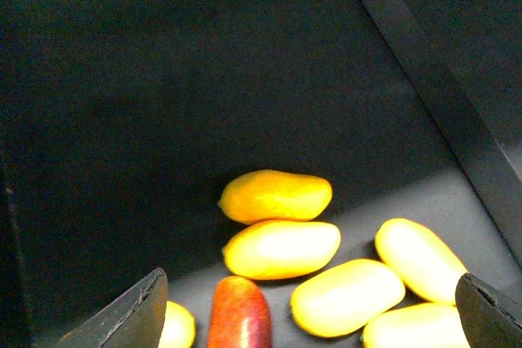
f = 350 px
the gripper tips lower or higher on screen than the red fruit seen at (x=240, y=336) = higher
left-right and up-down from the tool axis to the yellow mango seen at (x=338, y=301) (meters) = right: 0.04 / down: 0.18
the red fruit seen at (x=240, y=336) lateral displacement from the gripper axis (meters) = left: 0.05
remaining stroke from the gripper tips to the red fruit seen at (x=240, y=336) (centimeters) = 13
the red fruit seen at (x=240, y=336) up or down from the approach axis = down
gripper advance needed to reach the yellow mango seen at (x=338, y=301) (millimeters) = 166
